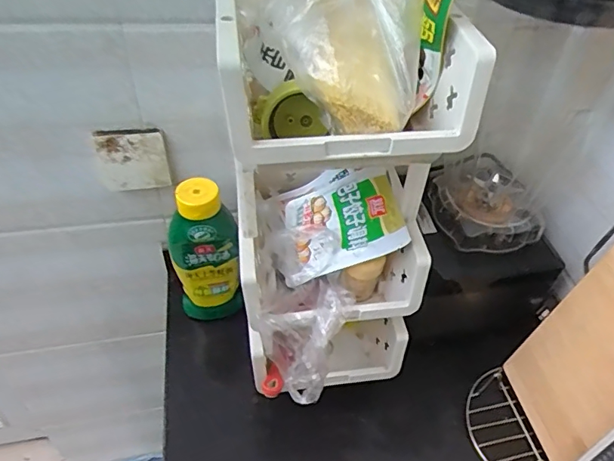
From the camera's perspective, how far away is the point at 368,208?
0.568 metres

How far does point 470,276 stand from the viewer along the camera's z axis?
2.196 feet

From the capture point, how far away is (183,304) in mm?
758

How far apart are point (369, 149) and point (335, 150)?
0.091ft

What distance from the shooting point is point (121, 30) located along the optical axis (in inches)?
21.97

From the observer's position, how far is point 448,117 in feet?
1.295

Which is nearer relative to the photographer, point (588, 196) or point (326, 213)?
point (326, 213)

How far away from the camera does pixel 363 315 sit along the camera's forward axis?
1.779 ft

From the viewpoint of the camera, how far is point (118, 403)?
1.128 meters

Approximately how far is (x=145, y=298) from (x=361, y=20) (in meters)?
0.666

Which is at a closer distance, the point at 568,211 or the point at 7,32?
the point at 7,32

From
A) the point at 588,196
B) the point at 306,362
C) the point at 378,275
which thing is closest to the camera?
the point at 306,362

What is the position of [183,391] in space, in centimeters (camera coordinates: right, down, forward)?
(-16.9, 22.2, 68.4)

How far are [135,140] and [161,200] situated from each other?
112mm

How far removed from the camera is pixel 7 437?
50.07 inches

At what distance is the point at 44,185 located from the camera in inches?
26.81

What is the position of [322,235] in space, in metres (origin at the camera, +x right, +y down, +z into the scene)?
(0.018, 0.006, 0.574)

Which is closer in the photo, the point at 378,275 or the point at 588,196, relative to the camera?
the point at 378,275

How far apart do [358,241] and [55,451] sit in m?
1.165

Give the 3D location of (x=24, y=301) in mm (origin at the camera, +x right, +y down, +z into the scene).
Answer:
(-465, 117, 837)

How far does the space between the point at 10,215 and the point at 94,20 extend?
0.320 meters

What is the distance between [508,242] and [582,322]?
14.3cm

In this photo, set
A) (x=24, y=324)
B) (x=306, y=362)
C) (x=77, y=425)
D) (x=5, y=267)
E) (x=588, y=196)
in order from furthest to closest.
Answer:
(x=77, y=425), (x=24, y=324), (x=5, y=267), (x=588, y=196), (x=306, y=362)
